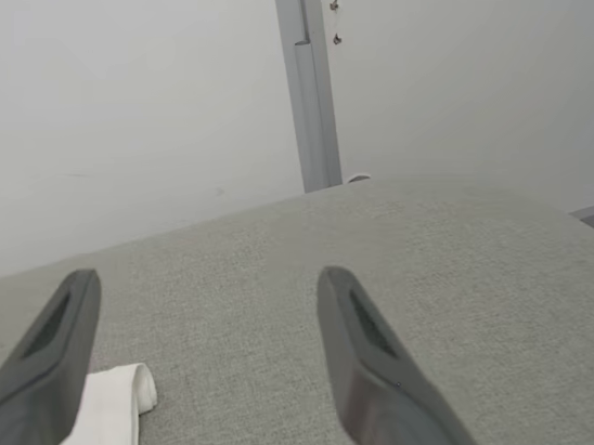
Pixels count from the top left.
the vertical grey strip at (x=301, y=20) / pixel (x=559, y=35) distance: 0.371 m.
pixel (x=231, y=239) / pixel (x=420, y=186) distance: 0.168 m.
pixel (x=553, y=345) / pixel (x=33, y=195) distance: 0.489 m.
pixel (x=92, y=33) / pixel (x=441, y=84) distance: 0.450 m.
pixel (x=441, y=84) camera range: 0.732 m.
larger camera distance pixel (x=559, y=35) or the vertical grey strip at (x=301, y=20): Pixel (x=559, y=35).
